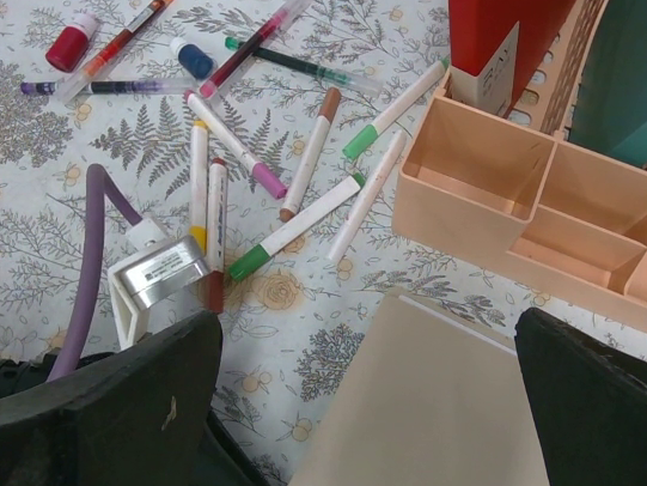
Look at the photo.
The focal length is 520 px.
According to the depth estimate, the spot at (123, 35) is 45.8 centimetres from the camera.
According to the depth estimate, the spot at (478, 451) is 32.2 centimetres from the camera.
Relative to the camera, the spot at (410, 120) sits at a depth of 42.6 centimetres.
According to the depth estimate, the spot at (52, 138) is 43.9 centimetres from the camera.
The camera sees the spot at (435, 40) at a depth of 45.6 centimetres.
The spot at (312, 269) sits 38.4 centimetres from the camera.
